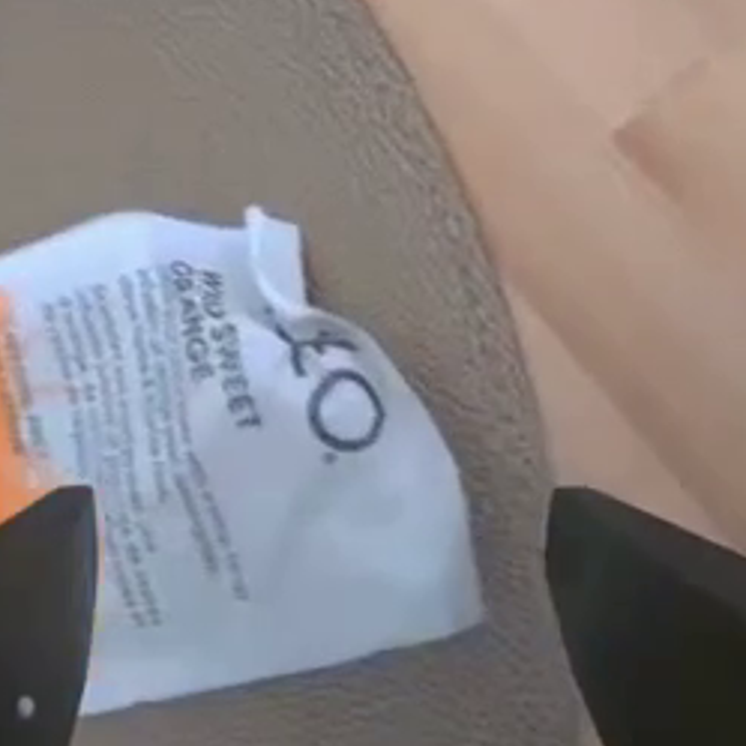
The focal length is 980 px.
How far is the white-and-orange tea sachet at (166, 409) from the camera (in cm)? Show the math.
Actual span ≈ 6.5 cm
Opposite edges: (123, 218), (229, 685)
Apparent span = sqrt((229 - 123)^2 + (685 - 218)^2) = 479 px
Depth = focal length * actual span / apparent span = 980 * 6.5 / 479 = 13.3 cm
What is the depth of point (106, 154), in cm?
14.8
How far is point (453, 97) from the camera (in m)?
0.134
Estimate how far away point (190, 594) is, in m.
0.129
